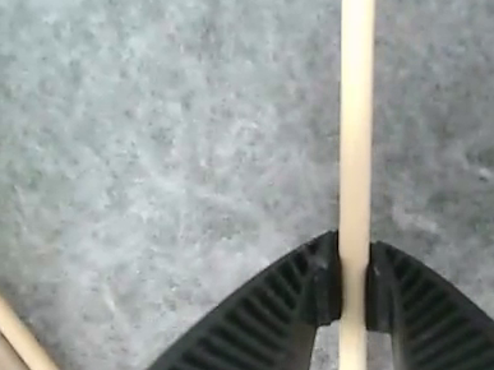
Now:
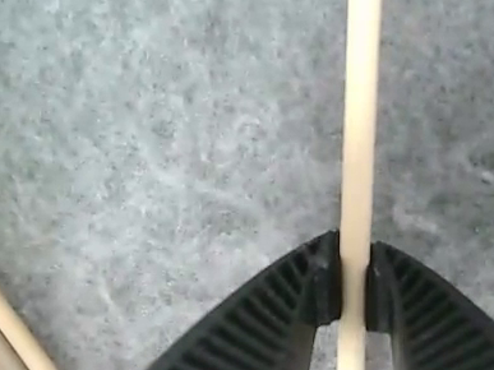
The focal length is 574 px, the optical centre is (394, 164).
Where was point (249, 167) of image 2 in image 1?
[248, 171]
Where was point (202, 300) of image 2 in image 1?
[205, 305]
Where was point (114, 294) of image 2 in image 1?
[119, 301]
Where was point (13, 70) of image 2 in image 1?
[13, 82]
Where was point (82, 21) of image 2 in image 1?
[79, 30]
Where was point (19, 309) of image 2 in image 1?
[26, 318]
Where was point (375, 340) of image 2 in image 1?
[377, 339]
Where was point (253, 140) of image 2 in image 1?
[251, 145]
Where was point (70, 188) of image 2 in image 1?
[73, 197]
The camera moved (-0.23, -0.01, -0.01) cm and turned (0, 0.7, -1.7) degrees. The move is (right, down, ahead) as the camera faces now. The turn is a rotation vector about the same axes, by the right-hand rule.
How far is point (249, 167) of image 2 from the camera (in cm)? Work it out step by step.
In image 1: (248, 171)
Lens distortion: small
Corrected for the turn = (248, 171) rotated by (0, -0.7, 1.7) degrees = (240, 167)
Parallax in x = 240 − 249 = -9 px, too small to triangulate
Estimated depth ≈ 14.5 cm
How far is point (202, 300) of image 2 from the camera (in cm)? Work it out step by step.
In image 1: (205, 305)
Lens distortion: small
Corrected for the turn = (205, 305) rotated by (0, -0.7, 1.7) degrees = (193, 300)
Parallax in x = 193 − 202 = -9 px, too small to triangulate
Estimated depth ≈ 15.1 cm
